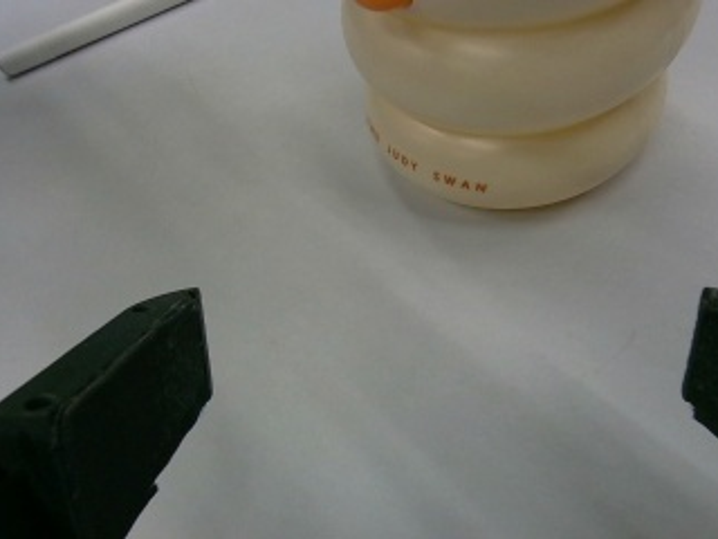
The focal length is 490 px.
Q: Could you figure out which of the point at (586, 333) and the point at (142, 25) is farther away?
A: The point at (142, 25)
Q: how far is it the point at (362, 180) to the point at (586, 333)
(in centimeters)
A: 9.7 cm
Q: Given the point at (373, 486) and the point at (227, 329), return the one farther from the camera.
A: The point at (227, 329)
Q: From the camera, how far is the point at (203, 263) in centimeters?
A: 18.0 cm
